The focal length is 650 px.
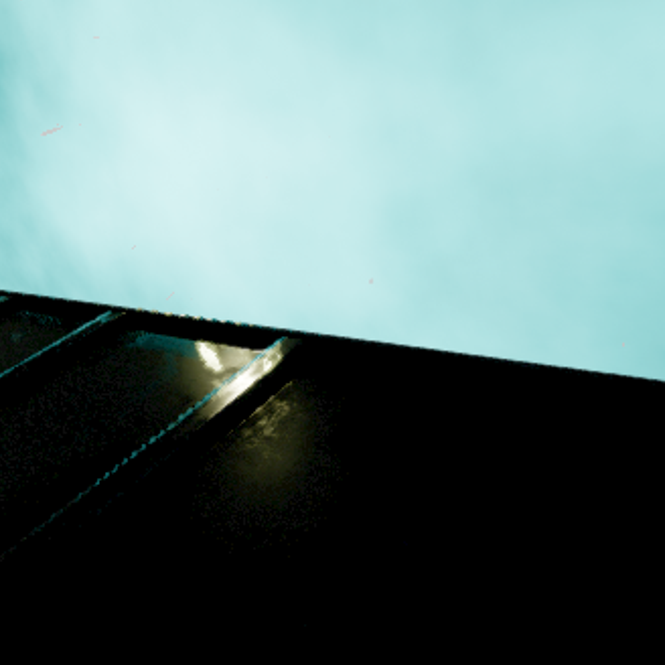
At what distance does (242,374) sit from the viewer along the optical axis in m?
2.25

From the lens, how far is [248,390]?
215 centimetres

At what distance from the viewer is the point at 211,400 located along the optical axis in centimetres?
214

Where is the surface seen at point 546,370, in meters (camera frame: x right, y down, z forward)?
(0.57, 0.10, 1.90)

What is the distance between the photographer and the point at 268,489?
180 centimetres

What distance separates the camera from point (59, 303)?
341 cm

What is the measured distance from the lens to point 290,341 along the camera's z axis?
7.89ft

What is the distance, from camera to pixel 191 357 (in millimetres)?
2641

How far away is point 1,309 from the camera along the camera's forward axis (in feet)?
12.0

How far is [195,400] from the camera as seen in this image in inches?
91.4

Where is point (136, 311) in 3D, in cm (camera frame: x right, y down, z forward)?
(-94, -10, 300)
